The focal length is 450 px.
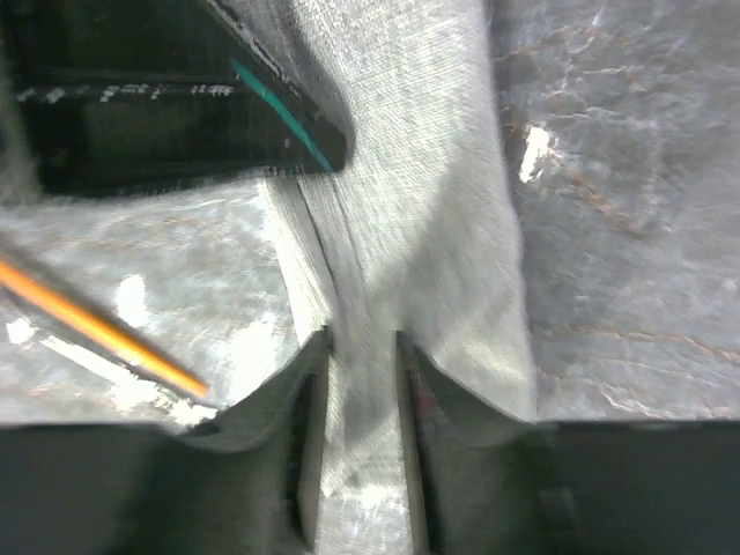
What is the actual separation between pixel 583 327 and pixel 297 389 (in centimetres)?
11.2

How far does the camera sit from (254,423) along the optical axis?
0.08 m

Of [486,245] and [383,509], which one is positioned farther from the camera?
[383,509]

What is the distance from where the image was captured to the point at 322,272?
169mm

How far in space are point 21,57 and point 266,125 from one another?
5.2cm

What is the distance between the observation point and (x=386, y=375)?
0.18 meters

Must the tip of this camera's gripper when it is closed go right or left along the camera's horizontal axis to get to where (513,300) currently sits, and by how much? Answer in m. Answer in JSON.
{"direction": "right", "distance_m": 0.053}

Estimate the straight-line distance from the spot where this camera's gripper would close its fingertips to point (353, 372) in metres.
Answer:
0.04

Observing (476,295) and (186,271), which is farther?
(186,271)

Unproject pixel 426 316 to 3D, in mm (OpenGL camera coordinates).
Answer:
(21, -14, -165)

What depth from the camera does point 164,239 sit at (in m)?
0.18

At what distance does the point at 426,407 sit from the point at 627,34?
4.41 inches

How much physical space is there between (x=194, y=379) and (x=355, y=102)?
0.487 ft

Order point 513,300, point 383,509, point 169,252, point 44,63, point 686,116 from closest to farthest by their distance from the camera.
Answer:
point 44,63 → point 686,116 → point 513,300 → point 169,252 → point 383,509

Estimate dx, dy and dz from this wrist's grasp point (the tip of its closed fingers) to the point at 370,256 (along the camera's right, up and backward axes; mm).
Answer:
(3, 29, -15)

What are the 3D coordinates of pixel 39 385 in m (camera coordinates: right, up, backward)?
(-0.179, -0.058, -0.244)

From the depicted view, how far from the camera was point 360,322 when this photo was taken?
0.574ft

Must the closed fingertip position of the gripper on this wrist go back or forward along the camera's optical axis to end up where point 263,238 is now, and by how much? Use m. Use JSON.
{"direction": "forward", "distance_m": 0.023}

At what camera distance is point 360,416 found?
192 mm

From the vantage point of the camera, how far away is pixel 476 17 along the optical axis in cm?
12.3

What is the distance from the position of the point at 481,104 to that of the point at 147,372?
19.2 cm

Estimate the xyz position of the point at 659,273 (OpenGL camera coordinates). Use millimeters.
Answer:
(95, 2, -145)

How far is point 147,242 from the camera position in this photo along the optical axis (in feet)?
0.60

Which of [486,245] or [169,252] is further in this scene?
[169,252]

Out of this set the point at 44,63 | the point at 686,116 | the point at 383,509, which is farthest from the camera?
the point at 383,509

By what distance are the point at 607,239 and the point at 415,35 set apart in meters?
0.09

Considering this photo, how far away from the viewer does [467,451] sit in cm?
4.6
